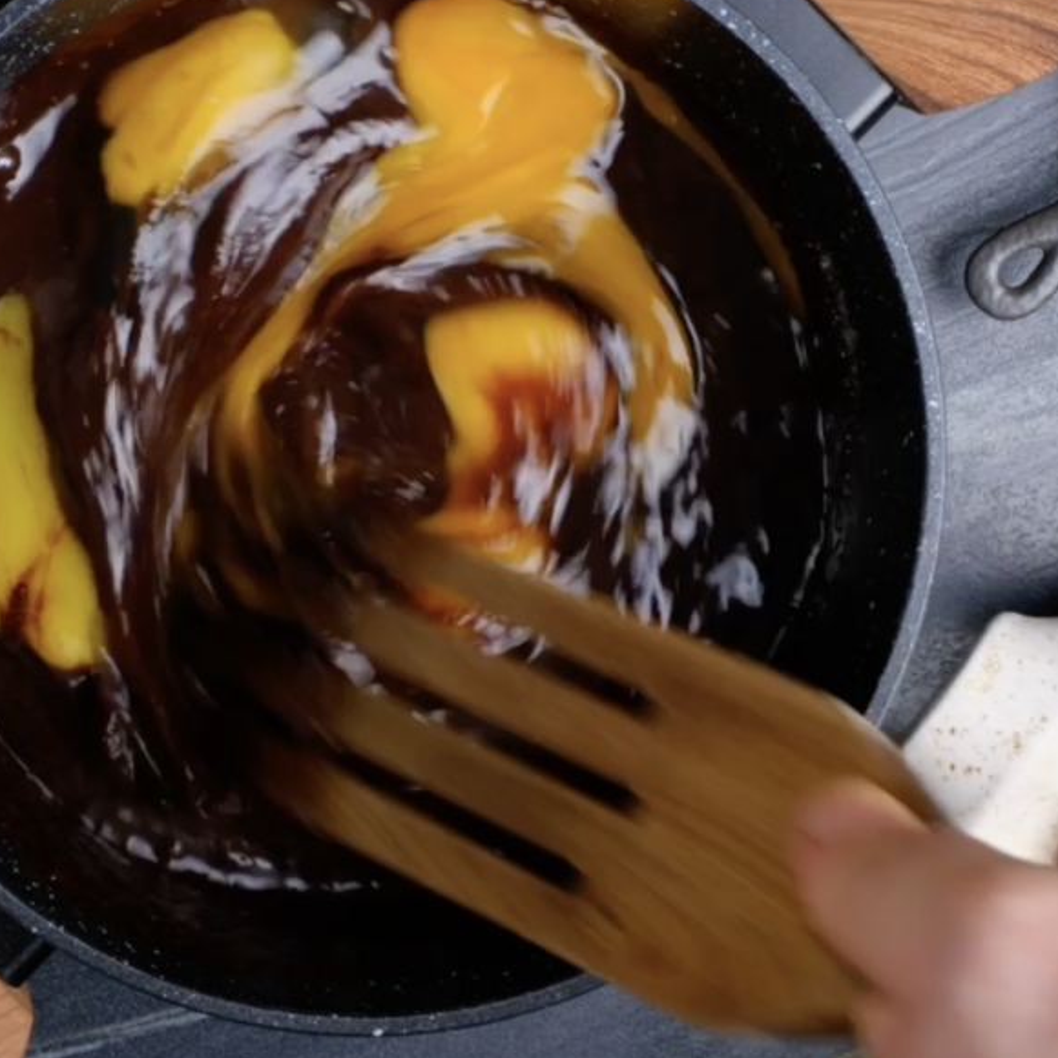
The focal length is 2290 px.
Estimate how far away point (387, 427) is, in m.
0.506
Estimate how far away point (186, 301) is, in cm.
48.5
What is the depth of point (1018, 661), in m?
0.493
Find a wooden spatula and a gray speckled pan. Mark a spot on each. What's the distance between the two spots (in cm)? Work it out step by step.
Wooden spatula: at (608, 841), depth ≈ 43.1 cm
Gray speckled pan: at (639, 30), depth ≈ 45.9 cm
Offset across the image ≈ 15.8 cm
Depth offset = 45.9 - 43.1 = 2.8 cm
Distance = √(offset across the image² + depth offset²) = √(15.8² + 2.8²) = 16.0 cm
